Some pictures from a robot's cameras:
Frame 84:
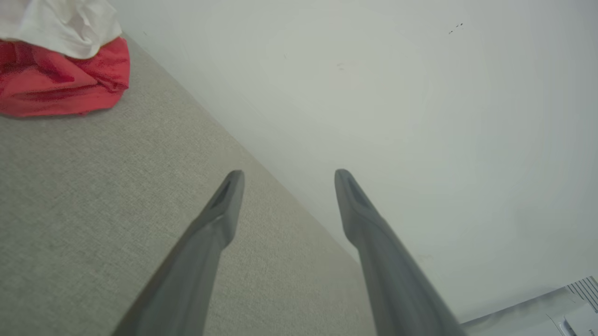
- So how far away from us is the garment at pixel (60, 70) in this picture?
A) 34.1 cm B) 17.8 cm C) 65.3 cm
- B) 17.8 cm
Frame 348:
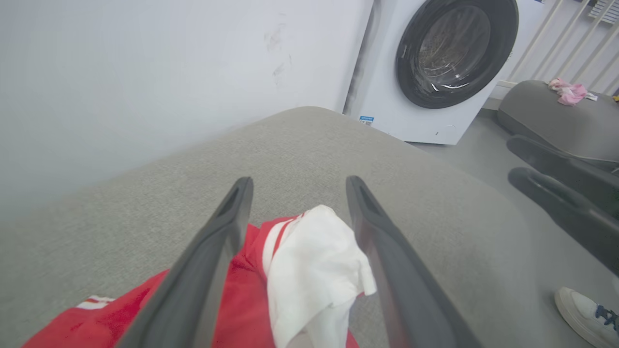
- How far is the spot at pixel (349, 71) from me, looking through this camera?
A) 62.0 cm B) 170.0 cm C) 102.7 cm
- C) 102.7 cm
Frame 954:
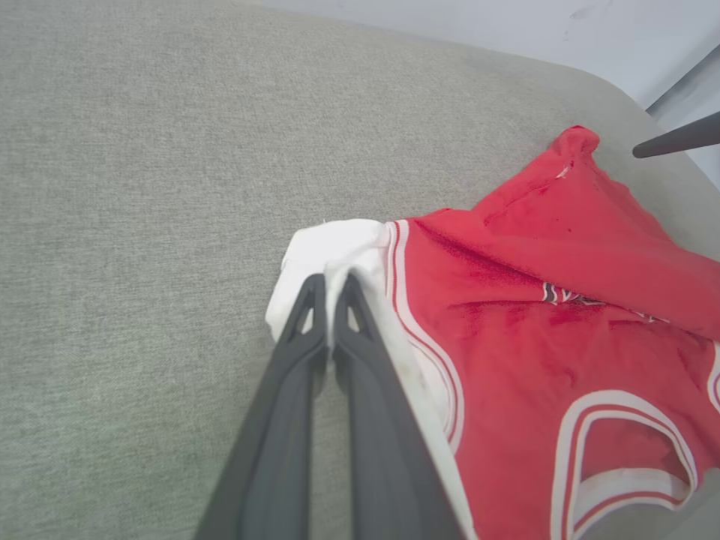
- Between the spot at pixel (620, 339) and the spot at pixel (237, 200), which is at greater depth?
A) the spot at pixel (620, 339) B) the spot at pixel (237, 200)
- A) the spot at pixel (620, 339)
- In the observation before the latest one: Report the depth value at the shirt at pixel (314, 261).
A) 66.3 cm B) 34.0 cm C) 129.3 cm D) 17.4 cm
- D) 17.4 cm
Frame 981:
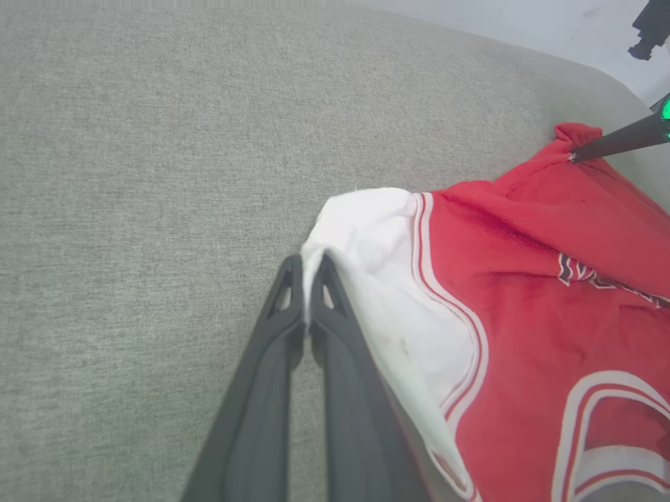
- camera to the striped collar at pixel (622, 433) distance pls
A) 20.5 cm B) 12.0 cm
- A) 20.5 cm
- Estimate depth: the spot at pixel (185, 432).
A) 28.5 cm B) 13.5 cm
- B) 13.5 cm
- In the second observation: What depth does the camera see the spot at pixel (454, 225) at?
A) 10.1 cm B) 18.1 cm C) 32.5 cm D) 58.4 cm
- C) 32.5 cm
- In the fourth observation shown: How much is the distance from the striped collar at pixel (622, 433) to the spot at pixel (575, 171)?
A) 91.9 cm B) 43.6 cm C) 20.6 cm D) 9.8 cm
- C) 20.6 cm
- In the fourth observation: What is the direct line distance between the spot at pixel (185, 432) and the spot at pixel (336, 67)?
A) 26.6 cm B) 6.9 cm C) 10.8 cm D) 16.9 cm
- A) 26.6 cm
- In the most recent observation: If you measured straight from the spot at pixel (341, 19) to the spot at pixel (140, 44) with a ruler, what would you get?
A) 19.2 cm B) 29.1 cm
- A) 19.2 cm
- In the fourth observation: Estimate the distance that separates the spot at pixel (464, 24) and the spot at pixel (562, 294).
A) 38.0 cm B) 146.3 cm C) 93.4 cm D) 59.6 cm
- D) 59.6 cm
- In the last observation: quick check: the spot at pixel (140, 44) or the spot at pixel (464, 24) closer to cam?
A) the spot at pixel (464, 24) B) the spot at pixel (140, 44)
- B) the spot at pixel (140, 44)
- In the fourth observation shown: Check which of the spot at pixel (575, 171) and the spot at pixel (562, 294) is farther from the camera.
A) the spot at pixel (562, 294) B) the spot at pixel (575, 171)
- B) the spot at pixel (575, 171)
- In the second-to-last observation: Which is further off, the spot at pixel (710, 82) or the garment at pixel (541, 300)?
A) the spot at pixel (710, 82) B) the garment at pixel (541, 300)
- A) the spot at pixel (710, 82)
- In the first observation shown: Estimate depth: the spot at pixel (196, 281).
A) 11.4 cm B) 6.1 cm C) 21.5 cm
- B) 6.1 cm
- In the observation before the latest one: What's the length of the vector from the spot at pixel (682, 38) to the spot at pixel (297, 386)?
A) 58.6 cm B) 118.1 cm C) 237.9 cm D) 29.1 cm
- B) 118.1 cm
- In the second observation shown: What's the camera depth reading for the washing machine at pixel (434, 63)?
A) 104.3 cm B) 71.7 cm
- A) 104.3 cm
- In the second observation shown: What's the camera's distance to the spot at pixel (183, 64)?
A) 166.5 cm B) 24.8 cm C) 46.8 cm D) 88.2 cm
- C) 46.8 cm
